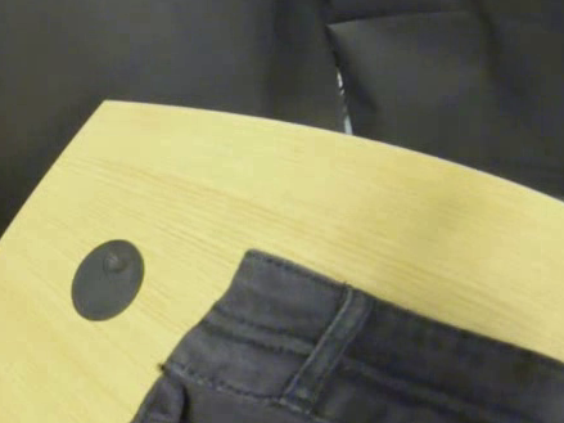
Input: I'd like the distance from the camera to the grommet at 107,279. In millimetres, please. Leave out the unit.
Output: 223
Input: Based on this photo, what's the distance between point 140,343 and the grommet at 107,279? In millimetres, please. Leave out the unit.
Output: 56
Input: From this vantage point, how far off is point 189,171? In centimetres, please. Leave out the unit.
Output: 25.3
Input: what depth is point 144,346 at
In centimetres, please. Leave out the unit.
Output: 18.8
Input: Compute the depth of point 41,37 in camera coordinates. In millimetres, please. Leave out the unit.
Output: 295
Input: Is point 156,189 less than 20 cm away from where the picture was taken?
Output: no
